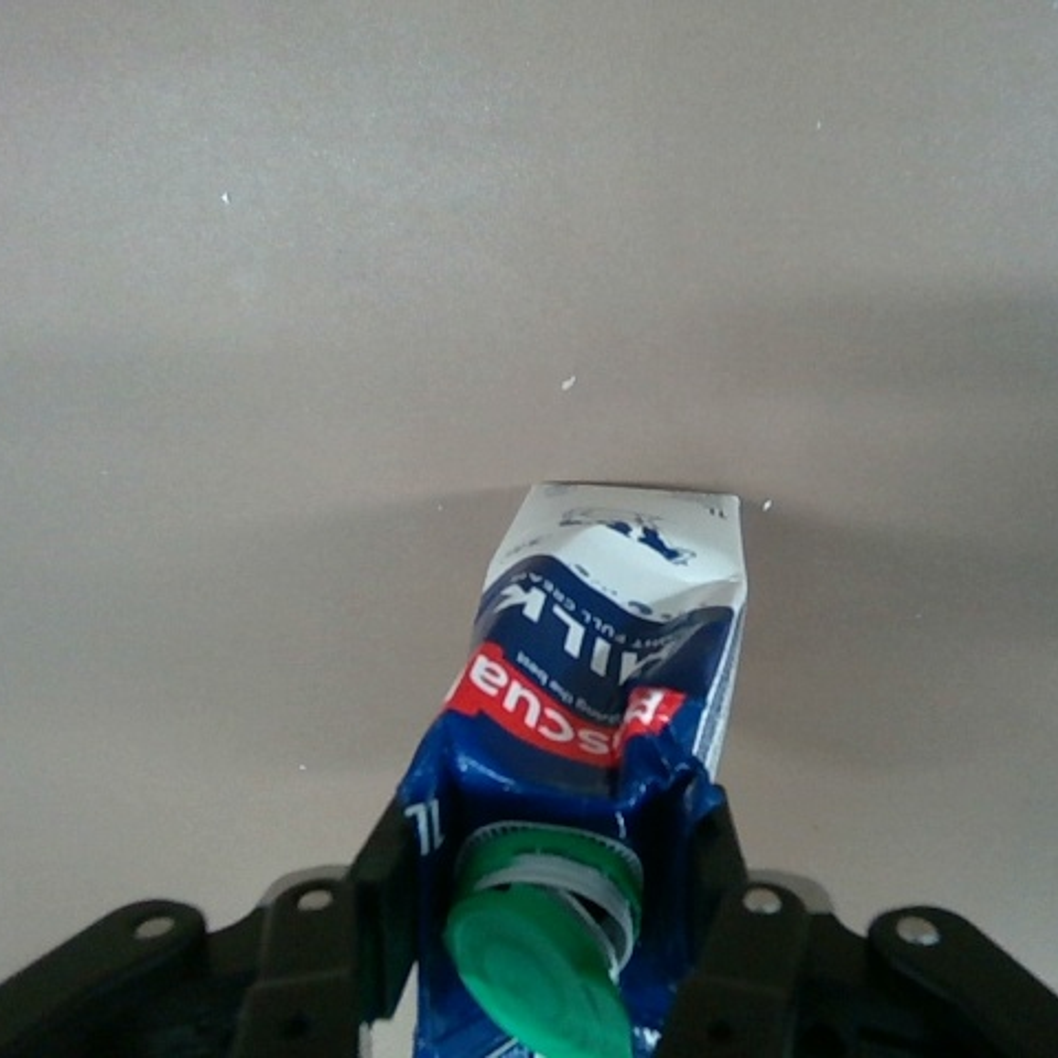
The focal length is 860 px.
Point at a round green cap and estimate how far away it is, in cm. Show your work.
Position in the image: (530, 959)
Endpoints: (484, 1008), (600, 950)
Apparent span = sqrt((600 - 484)^2 + (1008 - 950)^2) = 130 px
Actual span ≈ 2.1 cm
Depth = focal length * actual span / apparent span = 860 * 2.1 / 130 = 13.9 cm
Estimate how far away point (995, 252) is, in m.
0.277
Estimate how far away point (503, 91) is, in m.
0.271
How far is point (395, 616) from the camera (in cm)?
33.4
